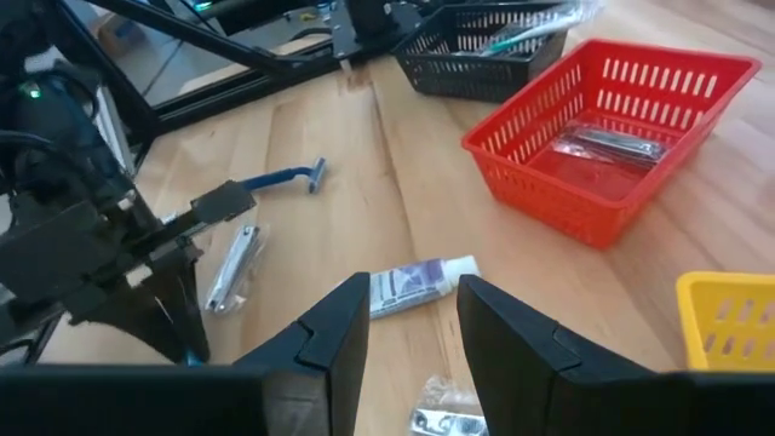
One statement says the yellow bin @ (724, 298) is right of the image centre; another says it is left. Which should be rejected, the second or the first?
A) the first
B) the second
B)
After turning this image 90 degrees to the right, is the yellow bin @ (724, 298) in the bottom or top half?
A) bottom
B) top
A)
